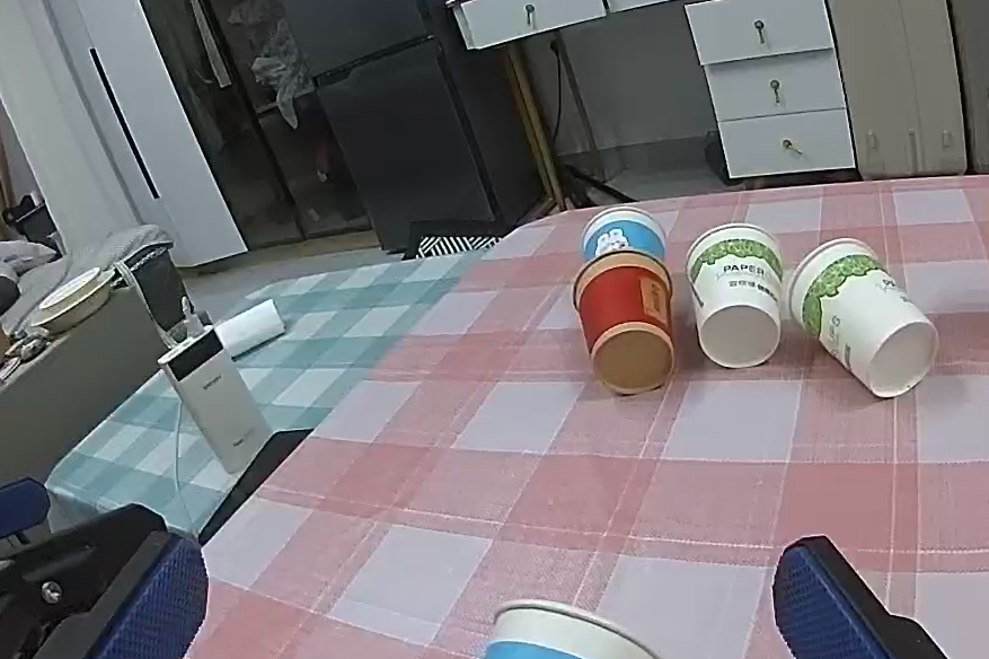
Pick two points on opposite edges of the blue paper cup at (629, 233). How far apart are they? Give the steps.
Actual span ≈ 6.5 cm
Edges: (583, 234), (662, 233)
Span in the image = sqrt((662 - 583)^2 + (234 - 233)^2) = 79 px
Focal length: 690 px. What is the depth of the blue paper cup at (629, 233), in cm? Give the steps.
Depth = focal length * actual span / span in the image = 690 * 6.5 / 79 = 56.8 cm
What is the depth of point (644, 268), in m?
0.478
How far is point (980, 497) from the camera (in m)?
0.279
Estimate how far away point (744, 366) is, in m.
0.442
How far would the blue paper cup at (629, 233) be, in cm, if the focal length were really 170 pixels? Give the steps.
Depth = focal length * actual span / span in the image = 170 * 6.5 / 79 = 14.0 cm
